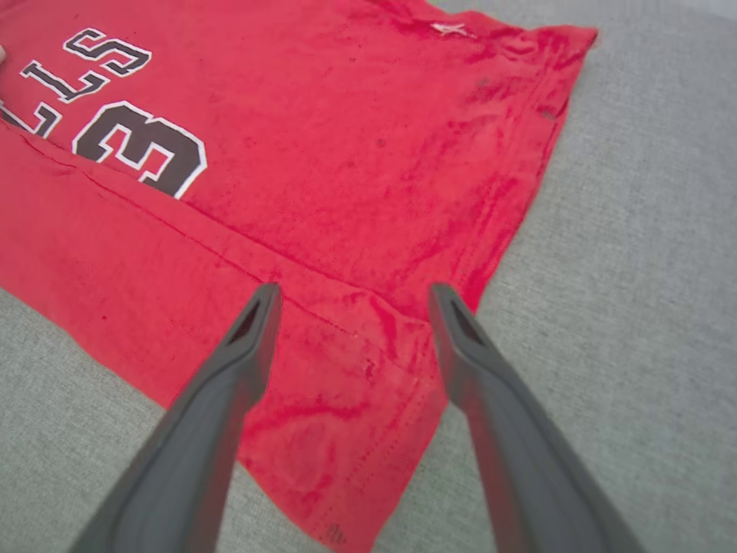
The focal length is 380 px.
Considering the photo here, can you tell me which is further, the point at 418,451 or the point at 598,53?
the point at 598,53

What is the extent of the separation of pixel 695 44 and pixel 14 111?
41.7 centimetres

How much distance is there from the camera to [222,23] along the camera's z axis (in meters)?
0.228

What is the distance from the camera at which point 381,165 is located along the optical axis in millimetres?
183

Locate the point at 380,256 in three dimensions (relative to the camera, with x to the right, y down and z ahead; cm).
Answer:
(0.5, -0.9, 16.7)

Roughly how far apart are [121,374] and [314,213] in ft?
0.356

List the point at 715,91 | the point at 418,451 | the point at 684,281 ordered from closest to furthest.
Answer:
the point at 418,451 < the point at 684,281 < the point at 715,91

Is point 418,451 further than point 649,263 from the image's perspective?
No

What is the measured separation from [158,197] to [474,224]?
149 millimetres

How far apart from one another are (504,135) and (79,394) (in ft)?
0.761

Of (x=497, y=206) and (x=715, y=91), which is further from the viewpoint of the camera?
(x=715, y=91)

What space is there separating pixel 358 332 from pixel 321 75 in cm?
14.8

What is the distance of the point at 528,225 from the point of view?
0.174 m

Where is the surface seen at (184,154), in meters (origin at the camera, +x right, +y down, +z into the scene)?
(-0.095, -0.063, 0.188)

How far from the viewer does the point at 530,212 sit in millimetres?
176

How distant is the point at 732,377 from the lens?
0.500 ft

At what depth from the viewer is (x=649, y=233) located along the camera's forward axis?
0.567 ft

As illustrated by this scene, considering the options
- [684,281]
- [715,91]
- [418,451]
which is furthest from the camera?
[715,91]

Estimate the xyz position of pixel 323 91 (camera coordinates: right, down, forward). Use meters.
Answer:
(-0.025, -0.102, 0.203)

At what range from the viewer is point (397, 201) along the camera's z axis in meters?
0.176

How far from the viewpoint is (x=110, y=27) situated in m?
0.231

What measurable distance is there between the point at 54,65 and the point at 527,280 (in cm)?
30.5

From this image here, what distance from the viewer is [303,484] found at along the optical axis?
0.136 m
